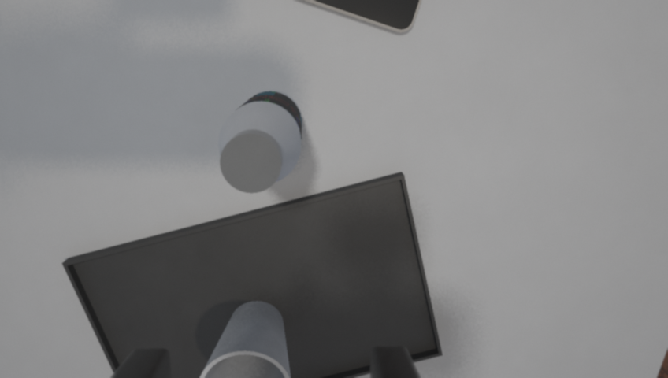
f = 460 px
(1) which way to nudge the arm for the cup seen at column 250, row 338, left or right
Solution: left
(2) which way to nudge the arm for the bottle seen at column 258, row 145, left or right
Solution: left
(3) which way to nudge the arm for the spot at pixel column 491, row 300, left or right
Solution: right
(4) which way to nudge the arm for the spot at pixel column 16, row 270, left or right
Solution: left
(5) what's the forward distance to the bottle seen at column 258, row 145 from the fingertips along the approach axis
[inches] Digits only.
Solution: 5
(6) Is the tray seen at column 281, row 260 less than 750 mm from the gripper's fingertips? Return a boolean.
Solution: True
